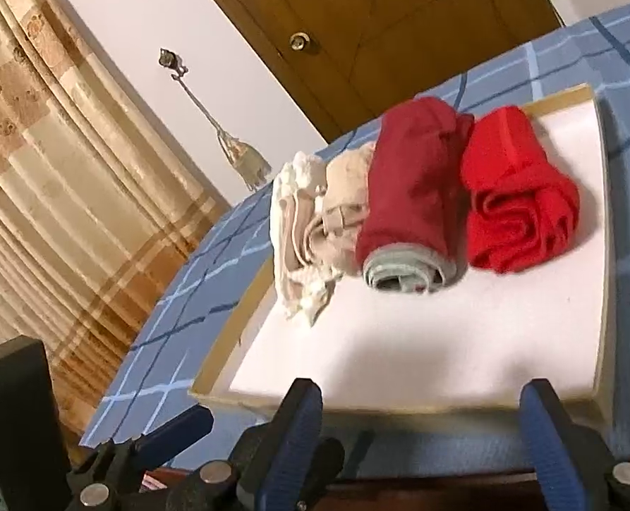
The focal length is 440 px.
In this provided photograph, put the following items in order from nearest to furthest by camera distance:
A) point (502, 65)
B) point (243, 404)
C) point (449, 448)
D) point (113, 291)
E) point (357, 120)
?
point (449, 448)
point (243, 404)
point (502, 65)
point (357, 120)
point (113, 291)

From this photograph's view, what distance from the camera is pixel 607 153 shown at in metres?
0.23

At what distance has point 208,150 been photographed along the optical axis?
1.51m

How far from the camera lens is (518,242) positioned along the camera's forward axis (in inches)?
7.97

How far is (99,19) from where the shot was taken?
1270mm

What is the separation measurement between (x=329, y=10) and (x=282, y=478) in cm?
141.7

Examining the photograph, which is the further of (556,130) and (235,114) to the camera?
(235,114)

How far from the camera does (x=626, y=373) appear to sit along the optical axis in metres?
0.13

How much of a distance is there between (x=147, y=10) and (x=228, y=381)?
1.41m

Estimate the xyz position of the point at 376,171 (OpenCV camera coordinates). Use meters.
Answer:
(0.042, -0.059, 0.301)

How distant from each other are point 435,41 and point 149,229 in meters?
1.19

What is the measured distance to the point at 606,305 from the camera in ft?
0.43

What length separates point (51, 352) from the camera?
6.191ft

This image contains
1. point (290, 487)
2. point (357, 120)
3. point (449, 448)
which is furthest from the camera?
point (357, 120)

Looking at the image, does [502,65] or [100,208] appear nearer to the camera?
[502,65]

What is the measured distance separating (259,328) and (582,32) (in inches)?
20.46

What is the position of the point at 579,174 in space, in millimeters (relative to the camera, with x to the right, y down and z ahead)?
(167, -55, 238)

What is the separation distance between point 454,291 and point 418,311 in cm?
2.6

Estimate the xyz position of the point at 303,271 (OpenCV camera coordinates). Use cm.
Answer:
(-1.0, 1.3, 36.3)

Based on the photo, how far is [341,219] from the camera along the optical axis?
0.31m

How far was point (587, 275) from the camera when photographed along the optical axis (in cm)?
18.3

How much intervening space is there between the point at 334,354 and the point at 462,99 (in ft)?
1.24

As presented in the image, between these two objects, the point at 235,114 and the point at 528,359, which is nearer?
the point at 528,359
